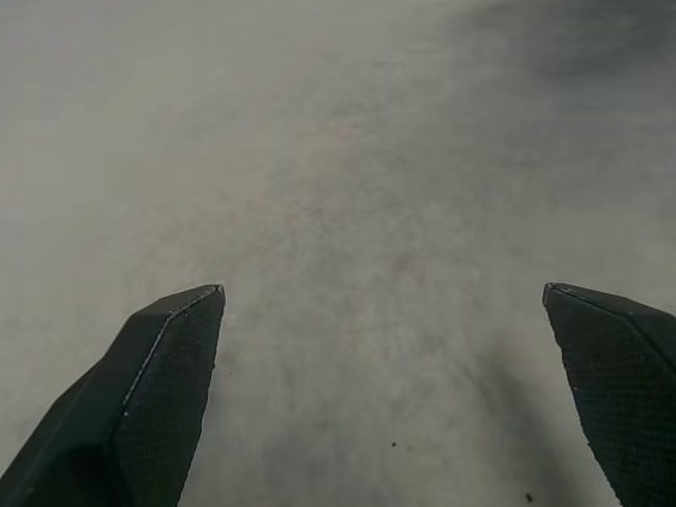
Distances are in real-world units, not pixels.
point-to-point distance the point at (347,373)–the point at (575,315)	6.0cm
camera range to the point at (347,373)	12.7cm
the point at (645,130) observed depth	16.8cm
straight-line distance the point at (22,387) to the point at (336,352)	9.7cm
spatial distance the point at (645,130) to the point at (246,494)	17.6cm
the point at (522,123) camera range	18.1cm
the point at (22,387) distance from lens	13.9cm
nearer the camera, the point at (575,315) or the point at (336,352)	The point at (575,315)
